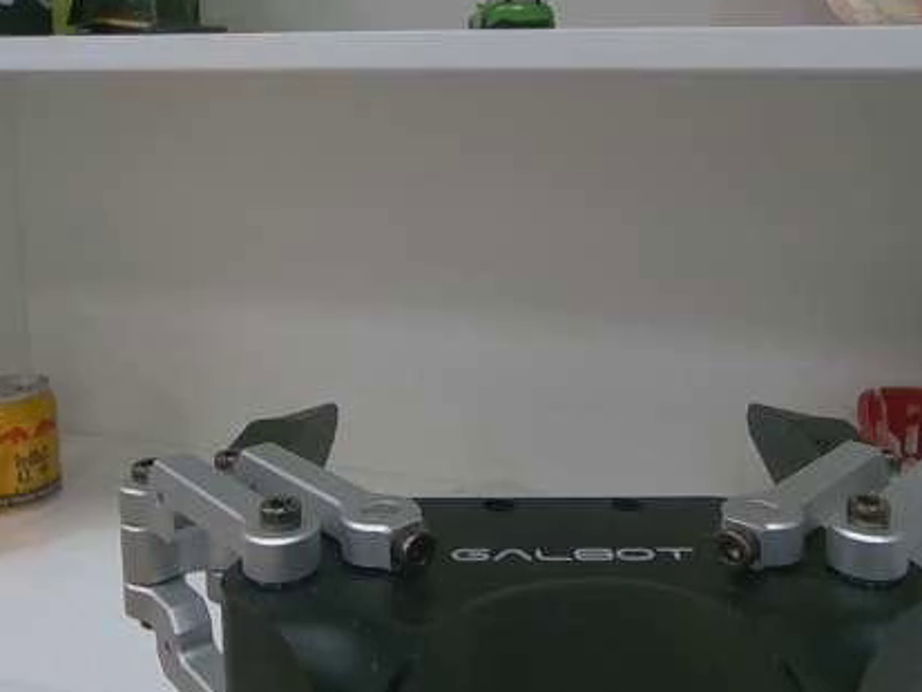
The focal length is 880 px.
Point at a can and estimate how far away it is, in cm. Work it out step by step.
Location: (12, 407)
Endpoints: (8, 375), (23, 504)
Size in pixels = sqrt((23 - 8)**2 + (504 - 375)**2) = 130 px
Real size ~ 9.8 cm
Depth = focal length * real size / size in pixels = 880 * 9.8 / 130 = 66.3 cm
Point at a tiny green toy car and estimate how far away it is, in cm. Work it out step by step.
Location: (503, 12)
Endpoints: (476, 11), (554, 11)
Size in pixels = 554 - 476 = 78 px
Real size ~ 4.2 cm
Depth = focal length * real size / size in pixels = 880 * 4.2 / 78 = 47.4 cm
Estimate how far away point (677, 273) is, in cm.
64.3
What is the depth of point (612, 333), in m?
0.662
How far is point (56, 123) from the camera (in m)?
0.768
